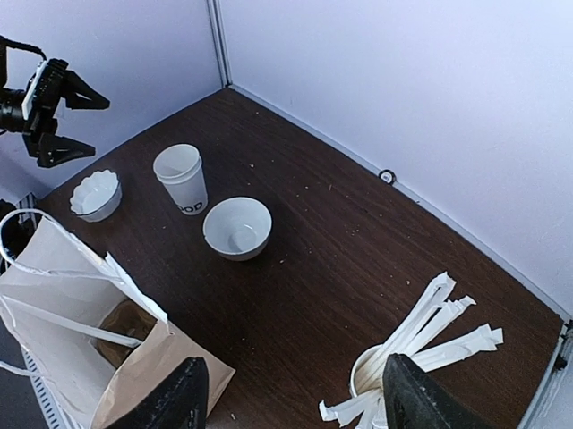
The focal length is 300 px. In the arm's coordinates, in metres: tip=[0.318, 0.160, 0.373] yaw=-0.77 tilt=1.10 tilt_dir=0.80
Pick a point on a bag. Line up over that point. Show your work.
Bag: pixel (55, 306)
Spot straight below the gripper: (296, 411)
Offset right in the picture ≈ -0.320 m
Offset up in the picture ≈ 0.085 m
Picture right, in the arm's axes = (cos(yaw), sin(yaw)) = (cos(-0.77), sin(-0.77)) = (0.718, -0.696)
Picture up, in the arm's axes = (-sin(yaw), cos(yaw)) = (0.696, 0.718)
Move = offset right × picture right + offset up × picture up = -0.320 × (0.718, -0.696) + 0.085 × (0.696, 0.718) = (-0.171, 0.284) m
Goal = tip + move = (0.318, 0.160) + (-0.171, 0.284) = (0.147, 0.444) m
Distance to move = √((-0.171)² + 0.284²) = 0.332 m
Lined up already (within 0.02 m)? 0.332 ≥ 0.02, so no
